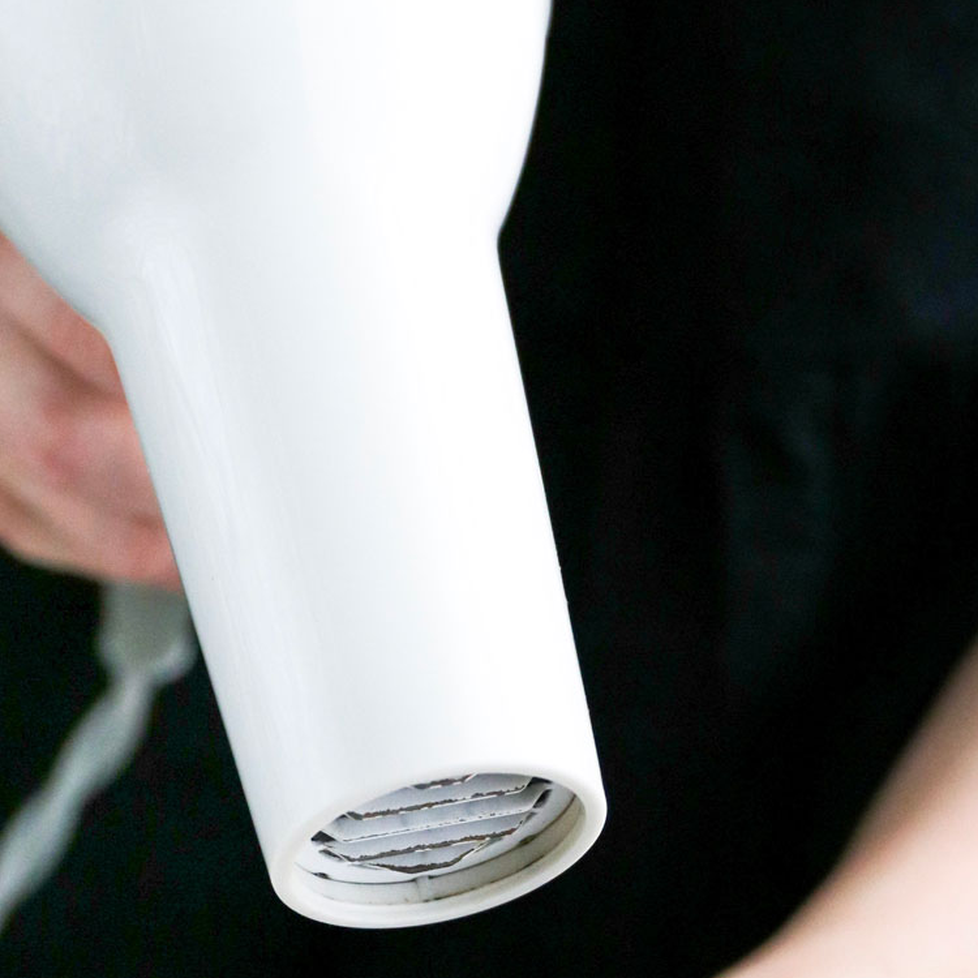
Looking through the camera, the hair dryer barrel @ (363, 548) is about 553 millimeters away.
